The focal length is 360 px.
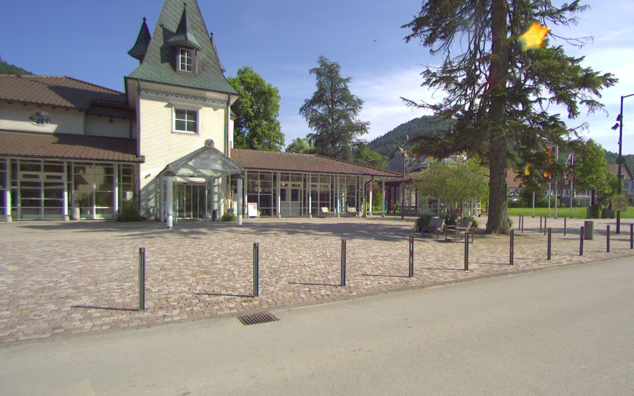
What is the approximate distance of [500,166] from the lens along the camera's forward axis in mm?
15827

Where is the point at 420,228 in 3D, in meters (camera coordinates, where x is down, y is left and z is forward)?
(1.23, -4.35, 14.89)

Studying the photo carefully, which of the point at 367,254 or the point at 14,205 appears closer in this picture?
the point at 367,254

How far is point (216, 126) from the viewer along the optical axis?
2396 centimetres

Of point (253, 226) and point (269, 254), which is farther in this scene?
point (253, 226)

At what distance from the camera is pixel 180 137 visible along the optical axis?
22.9 m

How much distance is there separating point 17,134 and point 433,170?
27243 millimetres

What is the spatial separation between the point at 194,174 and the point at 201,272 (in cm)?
1434

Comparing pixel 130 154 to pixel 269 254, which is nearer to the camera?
pixel 269 254

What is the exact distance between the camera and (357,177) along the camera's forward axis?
2977 cm

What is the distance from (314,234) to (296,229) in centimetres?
161

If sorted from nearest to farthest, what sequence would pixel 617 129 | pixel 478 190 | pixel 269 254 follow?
pixel 269 254 → pixel 617 129 → pixel 478 190

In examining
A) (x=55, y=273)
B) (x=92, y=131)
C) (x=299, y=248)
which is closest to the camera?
(x=55, y=273)

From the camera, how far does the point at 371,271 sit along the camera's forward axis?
784 centimetres

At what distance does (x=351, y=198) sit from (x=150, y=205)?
1560cm

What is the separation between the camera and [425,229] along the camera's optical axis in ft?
54.8

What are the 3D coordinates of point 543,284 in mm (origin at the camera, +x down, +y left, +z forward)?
(1607, -4405, 6759)

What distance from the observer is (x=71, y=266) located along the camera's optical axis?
26.0ft

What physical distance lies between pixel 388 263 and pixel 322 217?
49.6ft

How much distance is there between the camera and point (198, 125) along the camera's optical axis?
23480mm

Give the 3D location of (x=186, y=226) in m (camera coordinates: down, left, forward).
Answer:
(1.22, 5.62, 15.73)

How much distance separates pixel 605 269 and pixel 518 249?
115 inches

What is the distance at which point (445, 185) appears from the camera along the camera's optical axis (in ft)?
91.3
